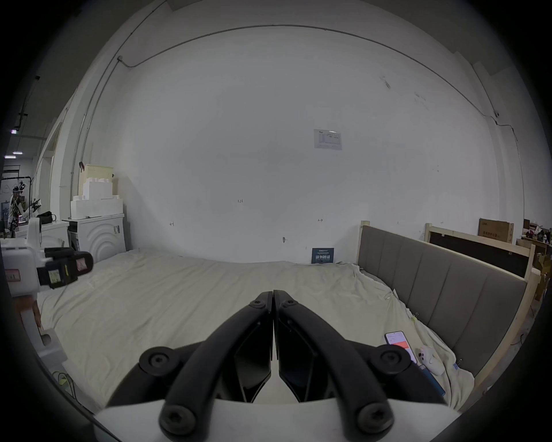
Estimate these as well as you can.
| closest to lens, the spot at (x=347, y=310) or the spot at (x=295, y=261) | spot at (x=347, y=310) |
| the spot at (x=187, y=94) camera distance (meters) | 1.11 |
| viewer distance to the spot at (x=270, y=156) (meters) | 1.17 |
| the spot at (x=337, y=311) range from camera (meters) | 0.58 |
